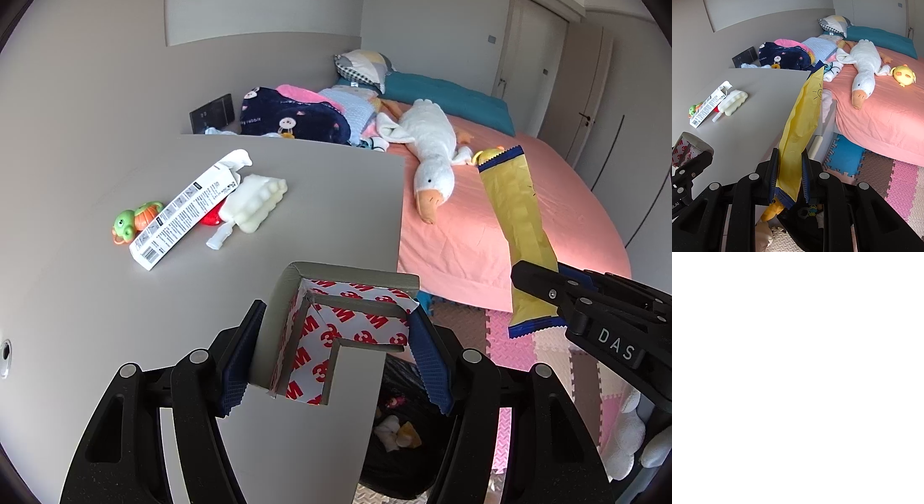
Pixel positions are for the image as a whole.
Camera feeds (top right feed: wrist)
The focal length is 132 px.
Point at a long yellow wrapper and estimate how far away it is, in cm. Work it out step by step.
Location: (800, 129)
Edge pixels: (785, 127), (812, 134)
Span in pixels = √((812 - 785)² + (134 - 127)²) = 28 px
Real span ≈ 2.6 cm
Depth = focal length · real span / span in pixels = 132 · 2.6 / 28 = 12.3 cm
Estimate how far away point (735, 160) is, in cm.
22.6
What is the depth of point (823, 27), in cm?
137.6
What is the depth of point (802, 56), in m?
0.58
